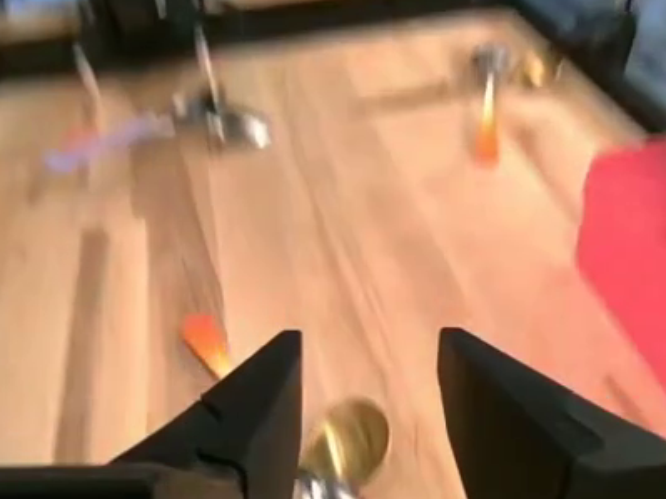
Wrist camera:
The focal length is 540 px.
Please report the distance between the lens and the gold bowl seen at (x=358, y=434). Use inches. roughly 9.5 inches
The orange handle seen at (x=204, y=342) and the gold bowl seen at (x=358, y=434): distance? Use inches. roughly 3.9 inches
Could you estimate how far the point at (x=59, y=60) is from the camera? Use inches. roughly 19.7 inches
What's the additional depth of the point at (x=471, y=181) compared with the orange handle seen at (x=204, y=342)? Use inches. roughly 3.5 inches
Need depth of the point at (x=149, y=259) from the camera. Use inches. roughly 13.3 inches
